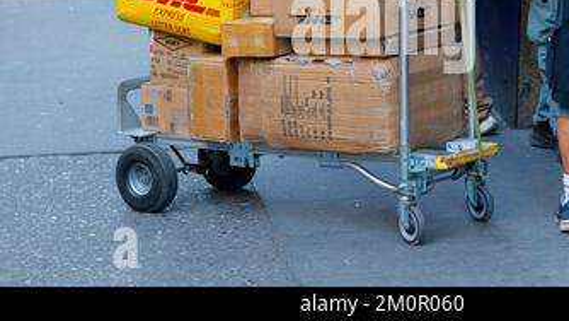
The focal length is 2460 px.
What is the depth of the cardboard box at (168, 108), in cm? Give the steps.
Opposite edges: (165, 84), (165, 134)
Physical size: about 22.1 cm
Size in pixels = 134 - 84 = 50 px
Distance from the camera = focal length * physical size / size in pixels = 2460 * 22.1 / 50 = 1087.3 cm
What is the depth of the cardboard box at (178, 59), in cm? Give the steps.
Opposite edges: (149, 55), (220, 55)
Physical size: about 30.8 cm
Size in pixels = 220 - 149 = 71 px
Distance from the camera = focal length * physical size / size in pixels = 2460 * 30.8 / 71 = 1067.2 cm
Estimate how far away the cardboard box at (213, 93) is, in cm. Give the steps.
Opposite edges: (212, 55), (214, 141)
Physical size: about 36.4 cm
Size in pixels = sqrt((214 - 212)^2 + (141 - 55)^2) = 86 px
Distance from the camera = focal length * physical size / size in pixels = 2460 * 36.4 / 86 = 1041.2 cm
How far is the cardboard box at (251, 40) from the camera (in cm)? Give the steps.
Opposite edges: (220, 43), (289, 43)
Physical size: about 28.2 cm
Size in pixels = 289 - 220 = 69 px
Distance from the camera = focal length * physical size / size in pixels = 2460 * 28.2 / 69 = 1005.4 cm
